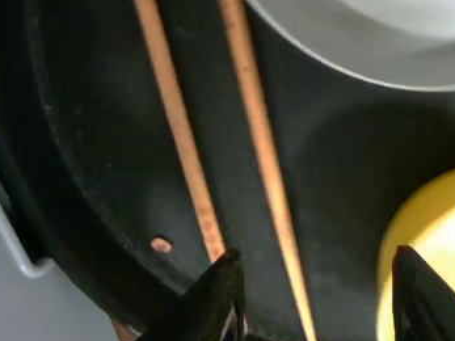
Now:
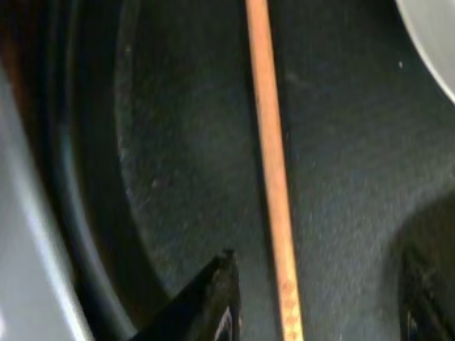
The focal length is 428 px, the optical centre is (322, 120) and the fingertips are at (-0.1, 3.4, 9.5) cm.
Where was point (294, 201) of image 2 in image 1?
[197, 133]
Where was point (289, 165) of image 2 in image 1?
[188, 103]
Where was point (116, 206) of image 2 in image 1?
[50, 160]
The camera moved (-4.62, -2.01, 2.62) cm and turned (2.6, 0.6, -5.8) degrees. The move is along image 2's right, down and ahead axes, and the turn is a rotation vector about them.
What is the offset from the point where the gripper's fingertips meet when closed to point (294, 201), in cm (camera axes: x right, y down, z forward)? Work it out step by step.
In image 1: (197, 133)
Lens distortion: small
Without the rotation = (197, 133) rotated by (-2.6, -0.6, 5.8) degrees = (190, 140)
Parallax in x = 190 − 294 = -104 px
Pixels from centre = 190 − 322 = -132 px
Depth = (focal length × move right − pixels from centre × move ahead) ÷ parallax = (428 × (-4.62) − (-132) × 2.62) ÷ (-104) = (-1977.36 − (-345.84)) ÷ (-104) = -1631.52 ÷ (-104) = 15.7 cm
Right of the camera = (x − centre x) × depth ÷ focal length = (294 − 322) × 15.7 ÷ 428 = -1.0 cm
Down from the camera = (y − centre y) × depth ÷ focal length = (201 − 120) × 15.7 ÷ 428 = 3.0 cm
From the fingertips = (right, down, depth) − fingertips = (-1.0, 3.0, 15.7) − (-0.1, 3.4, 9.5) = (-0.9, -0.4, 6.2) cm
Between the fingers? no
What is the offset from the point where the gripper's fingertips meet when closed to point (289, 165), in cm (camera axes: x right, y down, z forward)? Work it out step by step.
In image 1: (188, 103)
Lens distortion: small
Without the rotation = (188, 103) rotated by (-2.6, -0.6, 5.8) degrees = (185, 109)
Parallax in x = 185 − 289 = -104 px
Pixels from centre = 185 − 322 = -137 px
Depth = (focal length × move right − pixels from centre × move ahead) ÷ parallax = (428 × (-4.62) − (-137) × 2.62) ÷ (-104) = (-1977.36 − (-358.94)) ÷ (-104) = -1618.42 ÷ (-104) = 15.6 cm
Right of the camera = (x − centre x) × depth ÷ focal length = (289 − 322) × 15.6 ÷ 428 = -1.2 cm
Down from the camera = (y − centre y) × depth ÷ focal length = (165 − 120) × 15.6 ÷ 428 = 1.6 cm
From the fingertips = (right, down, depth) − fingertips = (-1.2, 1.6, 15.6) − (-0.1, 3.4, 9.5) = (-1.1, -1.8, 6.1) cm
Between the fingers? no
